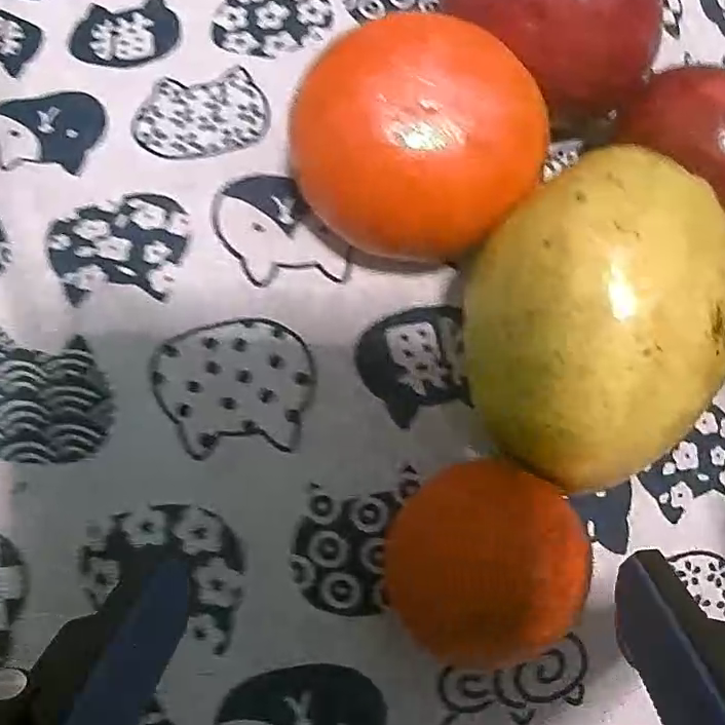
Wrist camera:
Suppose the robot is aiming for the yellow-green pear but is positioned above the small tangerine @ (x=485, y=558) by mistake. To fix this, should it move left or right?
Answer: Right.
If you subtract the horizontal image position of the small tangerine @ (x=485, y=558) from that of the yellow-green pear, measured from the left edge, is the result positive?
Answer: Yes.
